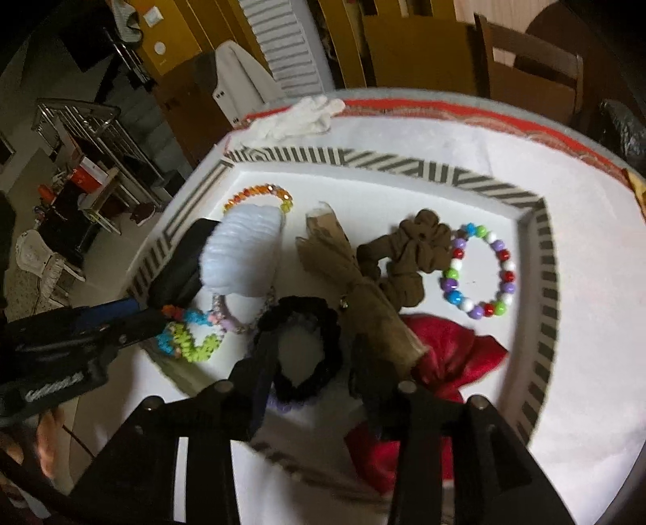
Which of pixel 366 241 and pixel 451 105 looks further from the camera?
pixel 451 105

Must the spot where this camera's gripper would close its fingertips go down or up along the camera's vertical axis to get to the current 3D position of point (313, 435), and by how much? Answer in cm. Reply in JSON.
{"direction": "down", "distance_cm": 6.4}

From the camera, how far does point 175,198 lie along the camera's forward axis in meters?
0.322

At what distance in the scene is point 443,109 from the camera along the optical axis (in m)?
0.260

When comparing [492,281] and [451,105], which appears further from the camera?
[451,105]

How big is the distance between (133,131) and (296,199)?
2713mm

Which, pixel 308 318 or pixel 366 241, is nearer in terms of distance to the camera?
pixel 308 318

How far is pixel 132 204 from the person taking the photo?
212.9 centimetres

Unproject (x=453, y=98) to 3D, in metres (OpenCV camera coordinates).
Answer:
(0.227, -0.286, 0.273)

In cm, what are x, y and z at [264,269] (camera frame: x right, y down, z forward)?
(-3.2, -0.4, 16.3)

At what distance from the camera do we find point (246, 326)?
0.591ft

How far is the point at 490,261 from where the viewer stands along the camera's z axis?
0.150 meters

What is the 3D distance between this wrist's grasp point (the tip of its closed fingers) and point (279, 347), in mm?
47

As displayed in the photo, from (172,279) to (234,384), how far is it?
5.83 inches

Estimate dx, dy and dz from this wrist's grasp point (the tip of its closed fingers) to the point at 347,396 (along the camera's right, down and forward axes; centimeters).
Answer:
(2.0, 3.8, 1.1)

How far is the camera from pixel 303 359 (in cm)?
15.9

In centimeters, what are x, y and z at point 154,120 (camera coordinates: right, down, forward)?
(-167.5, -165.0, 183.1)

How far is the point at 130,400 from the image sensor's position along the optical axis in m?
0.180

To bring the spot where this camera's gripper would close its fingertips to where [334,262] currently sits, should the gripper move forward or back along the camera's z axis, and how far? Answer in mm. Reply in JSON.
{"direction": "forward", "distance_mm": 25}

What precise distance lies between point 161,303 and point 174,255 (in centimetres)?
4.6

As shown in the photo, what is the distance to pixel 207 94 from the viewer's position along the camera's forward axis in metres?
0.659

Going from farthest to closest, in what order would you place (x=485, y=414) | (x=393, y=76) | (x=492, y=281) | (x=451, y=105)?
1. (x=393, y=76)
2. (x=451, y=105)
3. (x=492, y=281)
4. (x=485, y=414)

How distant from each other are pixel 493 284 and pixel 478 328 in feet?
0.118

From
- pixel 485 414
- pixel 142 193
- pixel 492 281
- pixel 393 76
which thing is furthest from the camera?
pixel 142 193

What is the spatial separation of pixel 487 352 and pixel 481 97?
0.793 metres

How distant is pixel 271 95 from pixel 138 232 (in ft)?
6.010

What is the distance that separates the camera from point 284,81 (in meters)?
0.743
